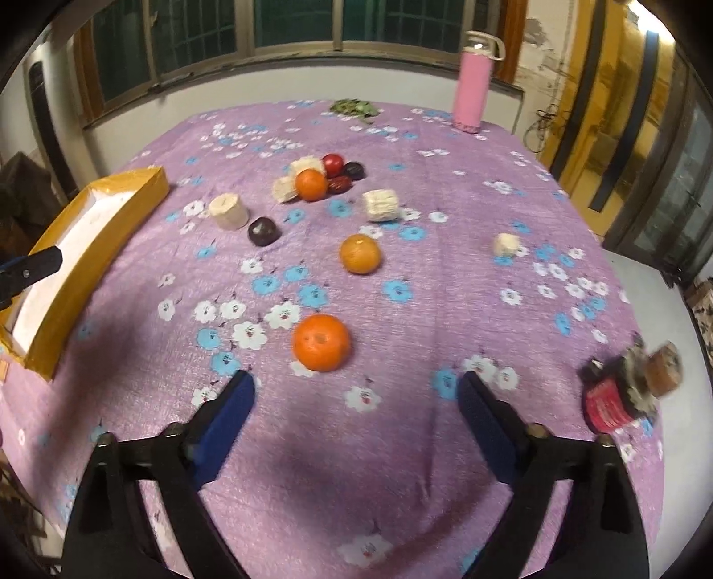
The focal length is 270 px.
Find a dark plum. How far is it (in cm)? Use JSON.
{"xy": [264, 232], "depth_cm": 22.5}
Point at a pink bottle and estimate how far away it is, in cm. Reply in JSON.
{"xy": [475, 96], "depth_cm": 40.2}
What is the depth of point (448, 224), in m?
0.263
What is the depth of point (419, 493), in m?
0.120
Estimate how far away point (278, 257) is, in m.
0.227
